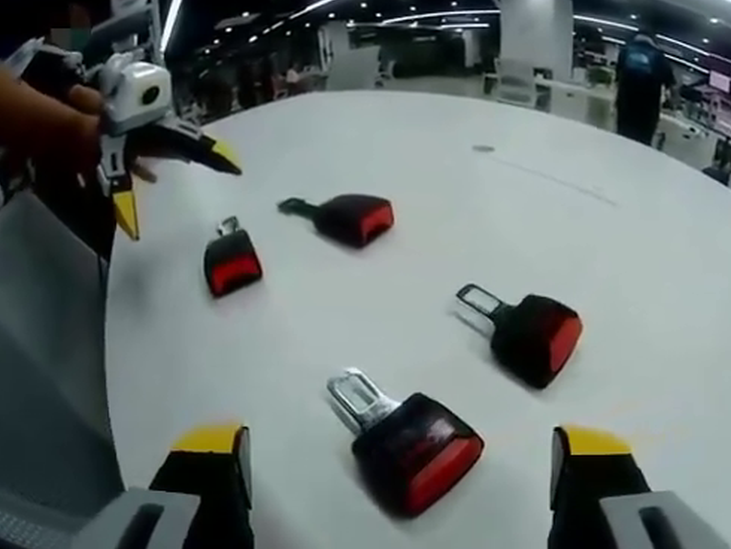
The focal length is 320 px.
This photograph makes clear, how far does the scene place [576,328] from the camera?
161 mm

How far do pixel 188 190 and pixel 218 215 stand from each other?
8.82 inches

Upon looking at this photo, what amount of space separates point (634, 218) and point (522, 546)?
424 mm

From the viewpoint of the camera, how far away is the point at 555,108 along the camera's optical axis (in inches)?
88.61

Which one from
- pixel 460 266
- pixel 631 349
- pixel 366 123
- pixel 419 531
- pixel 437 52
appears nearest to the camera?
pixel 419 531

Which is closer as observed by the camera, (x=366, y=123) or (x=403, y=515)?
(x=403, y=515)

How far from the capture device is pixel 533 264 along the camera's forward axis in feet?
0.838

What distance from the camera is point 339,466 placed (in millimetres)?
145

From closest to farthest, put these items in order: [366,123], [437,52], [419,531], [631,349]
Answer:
[419,531] → [631,349] → [366,123] → [437,52]

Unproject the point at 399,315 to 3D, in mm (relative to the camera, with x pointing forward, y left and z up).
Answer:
(228, -24, -30)

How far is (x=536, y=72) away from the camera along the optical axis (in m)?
2.270

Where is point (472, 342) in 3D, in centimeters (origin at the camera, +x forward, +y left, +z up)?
(20.0, -7.1, -4.5)

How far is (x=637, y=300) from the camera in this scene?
0.665 feet

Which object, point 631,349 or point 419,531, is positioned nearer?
point 419,531

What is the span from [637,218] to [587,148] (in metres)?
0.366

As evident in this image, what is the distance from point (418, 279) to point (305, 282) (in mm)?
97

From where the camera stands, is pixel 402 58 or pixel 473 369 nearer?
pixel 473 369

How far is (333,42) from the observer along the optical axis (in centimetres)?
477.7

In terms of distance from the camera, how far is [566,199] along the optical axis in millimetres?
356

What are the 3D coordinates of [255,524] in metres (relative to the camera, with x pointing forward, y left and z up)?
(0.119, 0.061, -0.129)

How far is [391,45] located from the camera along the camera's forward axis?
461.9cm

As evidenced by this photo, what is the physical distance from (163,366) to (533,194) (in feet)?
1.497

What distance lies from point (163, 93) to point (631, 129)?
8.191 ft
